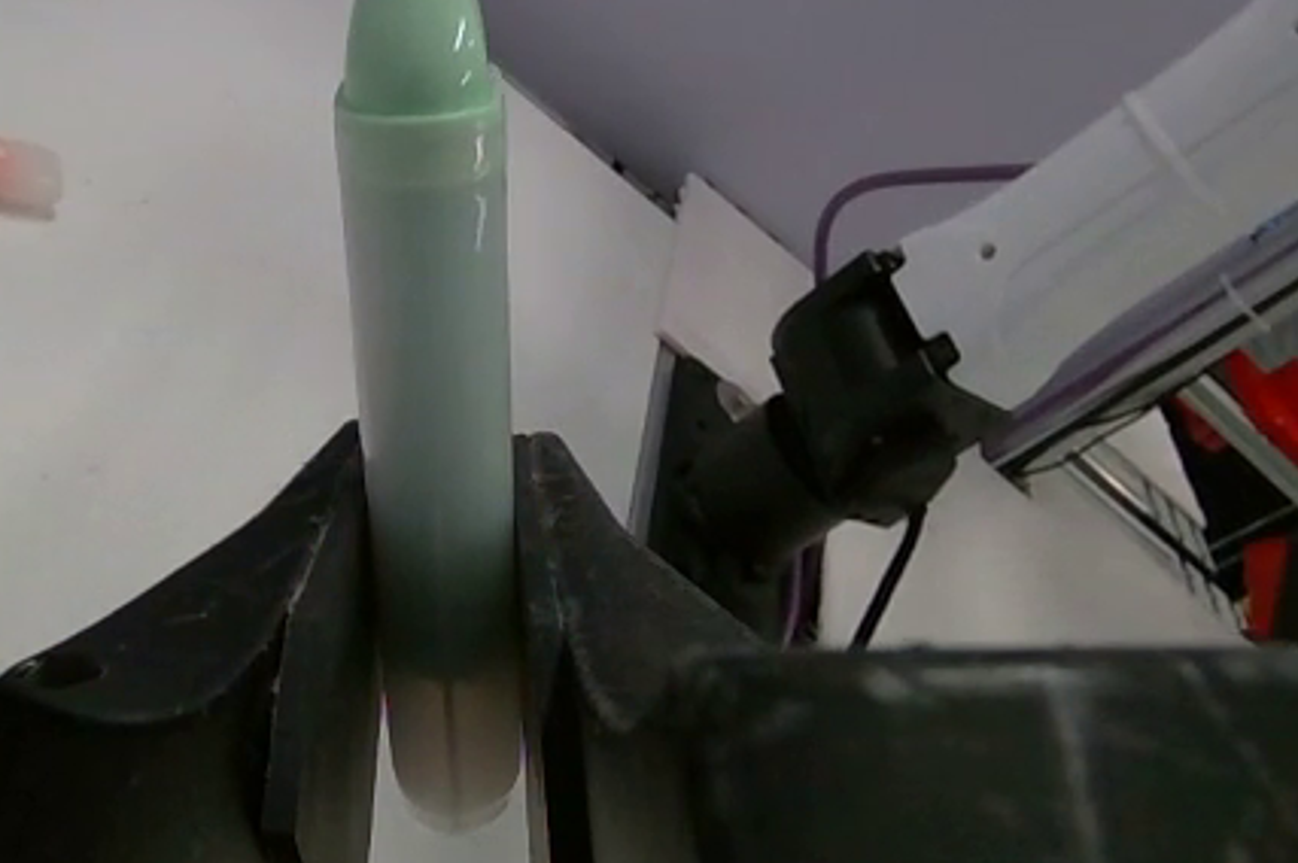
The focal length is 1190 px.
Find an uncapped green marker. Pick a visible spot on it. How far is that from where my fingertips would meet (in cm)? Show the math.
Where the fingertips would meet: pixel (451, 448), depth ≈ 14.9 cm
Uncapped green marker: pixel (424, 241), depth ≈ 10.2 cm
Ahead = object depth − fingertip depth = 10.2 − 14.9 = -4.7 cm
Right of the fingertips ≈ -0.1 cm
Down from the fingertips ≈ -2.3 cm
Straight-line distance = √(ahead² + right² + down²) = √((-4.7)² + (-0.1)² + (-2.3)²) = 5.2 cm
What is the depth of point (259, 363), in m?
0.431
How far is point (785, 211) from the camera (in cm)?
78.1
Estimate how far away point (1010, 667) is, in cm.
3.4
